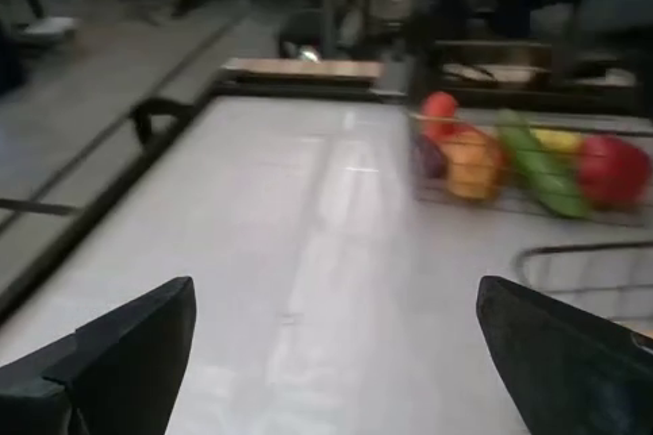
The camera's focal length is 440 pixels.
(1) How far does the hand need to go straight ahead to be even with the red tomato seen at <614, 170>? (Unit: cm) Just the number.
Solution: 32.7
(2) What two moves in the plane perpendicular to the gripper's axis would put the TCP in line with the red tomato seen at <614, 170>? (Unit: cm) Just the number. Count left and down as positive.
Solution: -30.5, 4.3
